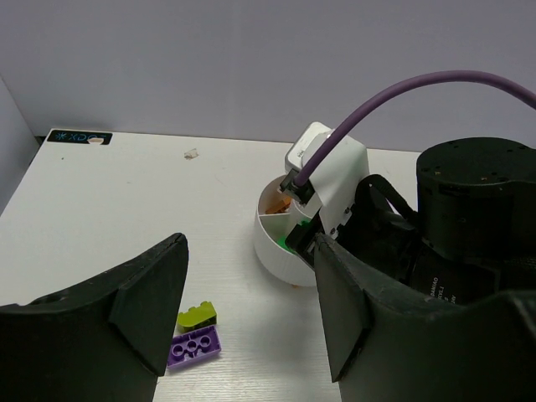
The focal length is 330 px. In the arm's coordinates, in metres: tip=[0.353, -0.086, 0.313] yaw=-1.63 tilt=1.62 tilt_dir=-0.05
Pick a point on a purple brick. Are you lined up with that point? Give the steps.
Purple brick: pixel (198, 345)
Spot straight below the gripper: (221, 395)
Offset right in the image: about -0.033 m
Offset up in the image: about 0.048 m
Image right, in the arm's axes = (cos(yaw), sin(yaw)) = (cos(-1.63), sin(-1.63)) = (-0.059, -0.998)
Image up, in the arm's axes = (-sin(yaw), cos(yaw)) = (0.998, -0.059)
Move = offset right * image right + offset up * image up = -0.033 * (-0.059, -0.998) + 0.048 * (0.998, -0.059) = (0.050, 0.030) m
New position = tip + move = (0.353, -0.086) + (0.050, 0.030) = (0.403, -0.056) m
Distance to move = sqrt(0.050^2 + 0.030^2) = 0.058 m
Lined up (within 0.02 m)? 0.058 >= 0.02, so no
